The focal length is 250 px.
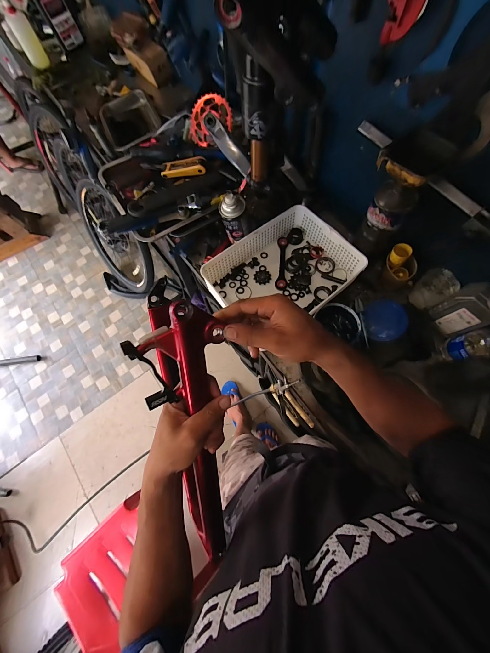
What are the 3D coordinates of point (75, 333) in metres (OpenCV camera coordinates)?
(-1.091, 0.048, 1.633)

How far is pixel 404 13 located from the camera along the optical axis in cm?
35.2

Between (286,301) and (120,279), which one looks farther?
(120,279)

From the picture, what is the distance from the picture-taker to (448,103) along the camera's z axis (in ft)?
1.23

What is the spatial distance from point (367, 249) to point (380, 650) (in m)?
0.62

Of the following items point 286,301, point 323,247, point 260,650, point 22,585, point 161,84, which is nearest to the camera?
point 260,650

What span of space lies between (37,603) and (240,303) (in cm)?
191.2

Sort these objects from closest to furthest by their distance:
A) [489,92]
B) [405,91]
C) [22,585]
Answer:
[489,92] < [405,91] < [22,585]

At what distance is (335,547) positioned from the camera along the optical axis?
0.759 feet

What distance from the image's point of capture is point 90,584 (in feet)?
2.79

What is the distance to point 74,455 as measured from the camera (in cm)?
139.9

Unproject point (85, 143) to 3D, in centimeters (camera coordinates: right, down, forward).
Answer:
(-59.8, -68.6, 94.8)

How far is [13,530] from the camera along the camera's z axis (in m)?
1.28

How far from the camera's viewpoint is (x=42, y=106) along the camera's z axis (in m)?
1.48

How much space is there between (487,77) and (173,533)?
0.72 m

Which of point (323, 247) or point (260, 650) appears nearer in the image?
point (260, 650)

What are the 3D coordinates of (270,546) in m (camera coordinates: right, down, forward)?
(0.027, 0.234, 0.270)

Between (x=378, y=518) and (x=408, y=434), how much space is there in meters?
0.13

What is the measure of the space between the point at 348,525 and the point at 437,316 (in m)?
0.53

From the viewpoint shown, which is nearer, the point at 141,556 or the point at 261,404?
the point at 141,556

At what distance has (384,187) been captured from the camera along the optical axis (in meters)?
0.48

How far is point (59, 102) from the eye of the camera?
1029 mm

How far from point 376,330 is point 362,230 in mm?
235
